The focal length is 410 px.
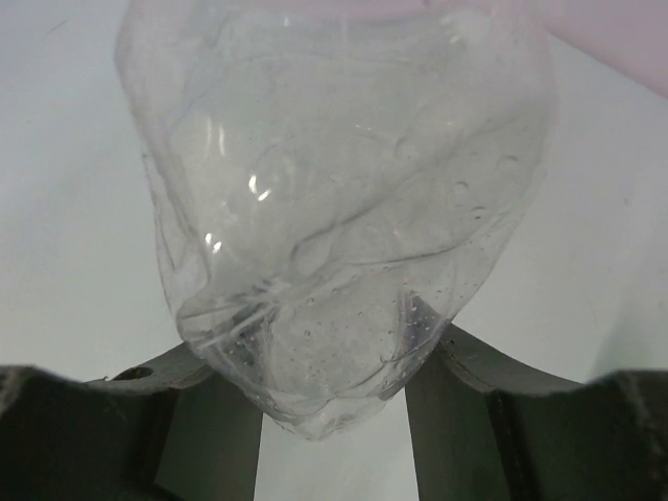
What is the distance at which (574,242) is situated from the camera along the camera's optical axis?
405 millimetres

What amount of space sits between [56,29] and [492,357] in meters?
0.549

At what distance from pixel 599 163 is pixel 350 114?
0.930ft

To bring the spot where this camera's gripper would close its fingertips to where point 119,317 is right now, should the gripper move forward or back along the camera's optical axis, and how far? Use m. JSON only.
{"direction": "forward", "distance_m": 0.181}

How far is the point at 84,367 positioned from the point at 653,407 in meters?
0.367

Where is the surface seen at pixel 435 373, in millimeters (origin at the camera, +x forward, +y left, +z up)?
(88, -21, -26)

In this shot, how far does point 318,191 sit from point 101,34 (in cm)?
29.6

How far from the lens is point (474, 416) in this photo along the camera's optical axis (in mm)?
63

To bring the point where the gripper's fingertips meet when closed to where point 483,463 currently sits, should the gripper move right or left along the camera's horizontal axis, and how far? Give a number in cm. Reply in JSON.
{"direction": "right", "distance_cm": 2.4}

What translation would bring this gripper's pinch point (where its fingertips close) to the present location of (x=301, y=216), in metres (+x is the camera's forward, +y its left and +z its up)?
(0.247, 0.035, 0.052)

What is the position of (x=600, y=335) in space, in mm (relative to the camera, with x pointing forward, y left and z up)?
(371, -240, -75)

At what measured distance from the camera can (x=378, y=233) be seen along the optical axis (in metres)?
0.416

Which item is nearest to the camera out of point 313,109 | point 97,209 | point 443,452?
point 443,452

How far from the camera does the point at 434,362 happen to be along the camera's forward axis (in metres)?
0.089

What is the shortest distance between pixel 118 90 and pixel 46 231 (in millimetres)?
163

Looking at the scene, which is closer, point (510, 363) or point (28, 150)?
point (510, 363)

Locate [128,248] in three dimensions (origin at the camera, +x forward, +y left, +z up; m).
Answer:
(0.353, 0.182, 0.004)

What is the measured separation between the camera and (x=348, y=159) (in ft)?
1.450

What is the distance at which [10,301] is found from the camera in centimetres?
32.6

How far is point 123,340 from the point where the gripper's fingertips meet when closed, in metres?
0.250

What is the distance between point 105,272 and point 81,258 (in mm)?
25

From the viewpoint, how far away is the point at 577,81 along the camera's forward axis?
19.30 inches

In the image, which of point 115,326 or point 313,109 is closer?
point 115,326

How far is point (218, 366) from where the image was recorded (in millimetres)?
83

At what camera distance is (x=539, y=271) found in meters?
0.388

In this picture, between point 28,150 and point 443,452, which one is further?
point 28,150

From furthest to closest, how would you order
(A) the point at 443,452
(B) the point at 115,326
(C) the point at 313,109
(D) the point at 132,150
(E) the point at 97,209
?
1. (C) the point at 313,109
2. (D) the point at 132,150
3. (E) the point at 97,209
4. (B) the point at 115,326
5. (A) the point at 443,452
